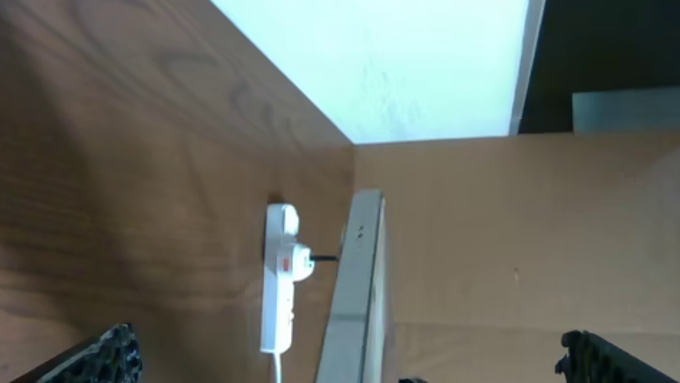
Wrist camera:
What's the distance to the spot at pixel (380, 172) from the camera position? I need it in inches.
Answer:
43.5 inches.
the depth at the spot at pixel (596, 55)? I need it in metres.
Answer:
0.840 metres.
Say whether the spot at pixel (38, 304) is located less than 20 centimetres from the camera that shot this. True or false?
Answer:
False.
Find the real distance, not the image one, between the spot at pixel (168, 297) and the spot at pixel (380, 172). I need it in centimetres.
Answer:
71.0 centimetres.
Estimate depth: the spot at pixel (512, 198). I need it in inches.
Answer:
39.3 inches.
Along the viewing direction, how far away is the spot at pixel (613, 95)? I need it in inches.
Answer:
38.3 inches.
